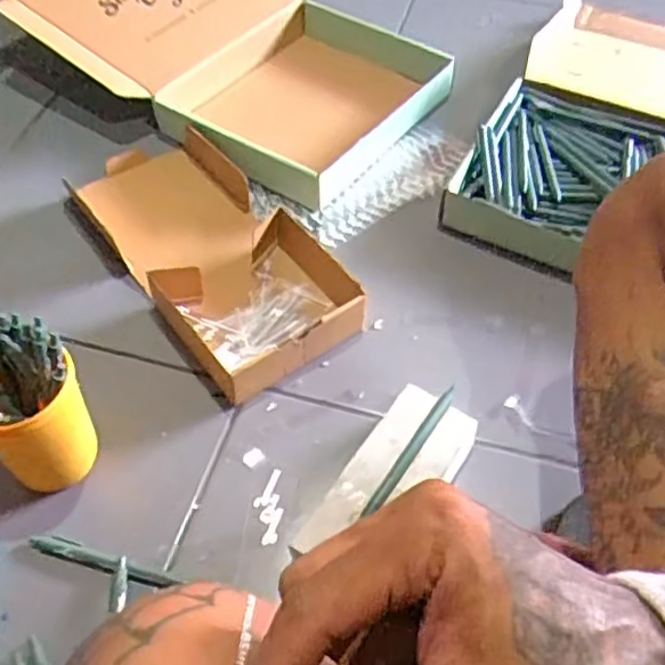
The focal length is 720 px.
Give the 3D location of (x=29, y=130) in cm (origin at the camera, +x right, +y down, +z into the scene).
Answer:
(-37.2, -24.7, 88.4)

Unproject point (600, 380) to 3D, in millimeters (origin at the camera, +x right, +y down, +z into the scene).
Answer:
(192, 34, 514)

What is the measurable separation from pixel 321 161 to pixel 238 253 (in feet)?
1.543

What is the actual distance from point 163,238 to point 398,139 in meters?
0.299

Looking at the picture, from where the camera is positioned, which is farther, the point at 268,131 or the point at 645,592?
the point at 268,131

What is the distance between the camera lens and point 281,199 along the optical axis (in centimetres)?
81.3

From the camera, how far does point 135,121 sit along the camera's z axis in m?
0.841

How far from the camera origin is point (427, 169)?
34.33 inches

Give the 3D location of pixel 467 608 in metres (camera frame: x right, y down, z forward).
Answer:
(0.037, 0.076, 0.197)

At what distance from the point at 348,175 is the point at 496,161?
16.9 cm

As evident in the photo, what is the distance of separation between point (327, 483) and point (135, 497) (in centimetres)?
17.5

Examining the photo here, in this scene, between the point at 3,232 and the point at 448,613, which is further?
the point at 3,232

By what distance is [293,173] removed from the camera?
78.9 centimetres

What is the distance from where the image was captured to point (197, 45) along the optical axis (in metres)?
1.101

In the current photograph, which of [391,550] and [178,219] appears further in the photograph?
[178,219]

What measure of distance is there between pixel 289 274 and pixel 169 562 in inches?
12.33

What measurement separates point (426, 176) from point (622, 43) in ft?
1.173

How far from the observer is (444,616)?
0.653 ft

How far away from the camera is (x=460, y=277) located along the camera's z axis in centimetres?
77.7

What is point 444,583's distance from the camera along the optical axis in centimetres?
20.1

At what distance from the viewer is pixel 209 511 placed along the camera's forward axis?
598 millimetres

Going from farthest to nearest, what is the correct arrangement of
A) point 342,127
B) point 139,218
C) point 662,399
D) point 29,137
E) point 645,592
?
point 342,127 → point 29,137 → point 139,218 → point 662,399 → point 645,592

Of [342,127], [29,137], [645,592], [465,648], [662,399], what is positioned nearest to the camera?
[465,648]
